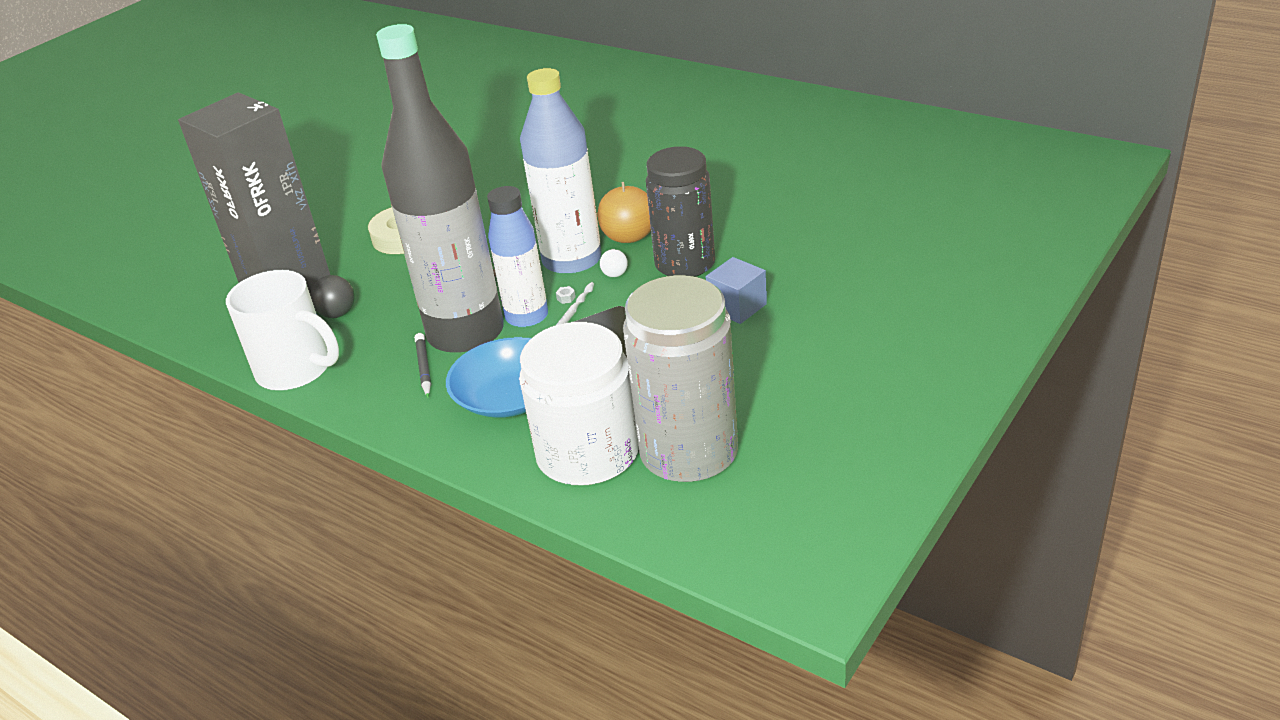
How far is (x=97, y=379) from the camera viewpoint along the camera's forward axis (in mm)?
2728

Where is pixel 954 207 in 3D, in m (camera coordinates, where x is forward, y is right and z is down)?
(1.222, 0.328, -0.159)

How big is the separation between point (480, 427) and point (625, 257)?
256 mm

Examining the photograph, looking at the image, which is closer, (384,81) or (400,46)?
(400,46)

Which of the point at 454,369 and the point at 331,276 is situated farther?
the point at 331,276

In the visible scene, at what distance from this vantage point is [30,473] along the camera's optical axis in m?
2.482

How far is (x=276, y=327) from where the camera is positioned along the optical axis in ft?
3.431

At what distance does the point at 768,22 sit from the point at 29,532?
180.1 cm

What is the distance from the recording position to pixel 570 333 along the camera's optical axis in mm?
928

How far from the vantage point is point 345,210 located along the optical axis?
1.344 meters

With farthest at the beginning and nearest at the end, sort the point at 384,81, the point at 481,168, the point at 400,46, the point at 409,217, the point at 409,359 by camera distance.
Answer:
the point at 384,81 > the point at 481,168 > the point at 409,359 > the point at 409,217 > the point at 400,46

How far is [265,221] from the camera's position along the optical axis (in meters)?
1.110

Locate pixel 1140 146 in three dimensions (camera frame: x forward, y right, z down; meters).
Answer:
(1.283, 0.549, -0.234)

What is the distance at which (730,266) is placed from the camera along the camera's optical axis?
1.104 metres

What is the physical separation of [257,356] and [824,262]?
1.802ft

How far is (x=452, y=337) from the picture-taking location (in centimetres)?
109.5

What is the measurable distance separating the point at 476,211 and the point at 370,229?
0.265 m
